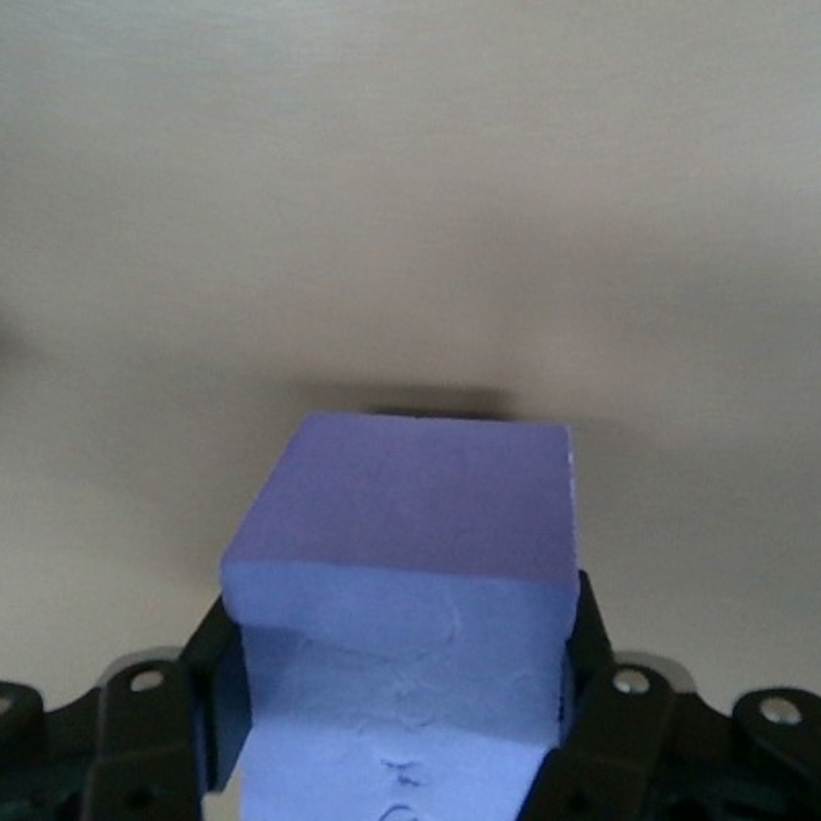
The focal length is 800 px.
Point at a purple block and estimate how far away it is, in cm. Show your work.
Pixel: (400, 568)
Opposite edges: (233, 617), (573, 617)
Apparent size = 573 − 233 = 340 px
Real size ≈ 5.7 cm
Depth = focal length × real size / apparent size = 800 × 5.7 / 340 = 13.4 cm
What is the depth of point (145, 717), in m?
0.10
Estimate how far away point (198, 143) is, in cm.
18.7
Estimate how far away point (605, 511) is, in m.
0.20
